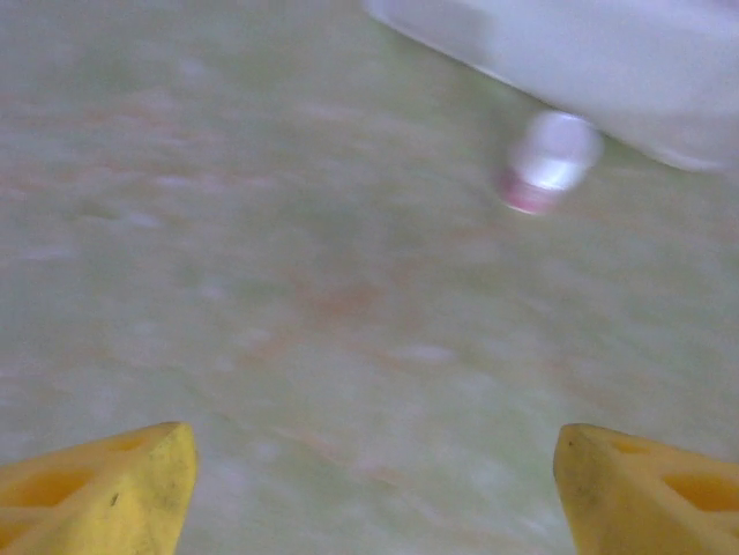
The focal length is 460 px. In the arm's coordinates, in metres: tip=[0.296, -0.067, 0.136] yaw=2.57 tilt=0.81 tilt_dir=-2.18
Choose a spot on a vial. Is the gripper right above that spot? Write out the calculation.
Vial: pixel (552, 162)
Where the gripper would land: (365, 417)
Offset right in the image ≈ 0.079 m
Offset up in the image ≈ 0.107 m
Image right, in the arm's axes = (cos(yaw), sin(yaw)) = (cos(2.57), sin(2.57)) = (-0.841, 0.541)
Image up, in the arm's axes = (-sin(yaw), cos(yaw)) = (-0.541, -0.841)
Move = offset right * image right + offset up * image up = 0.079 * (-0.841, 0.541) + 0.107 * (-0.541, -0.841) = (-0.124, -0.047) m
Goal = tip + move = (0.296, -0.067) + (-0.124, -0.047) = (0.172, -0.114) m
Distance to move = sqrt((-0.124)^2 + (-0.047)^2) = 0.133 m
Lined up (within 0.02 m)? 0.133 >= 0.02, so no
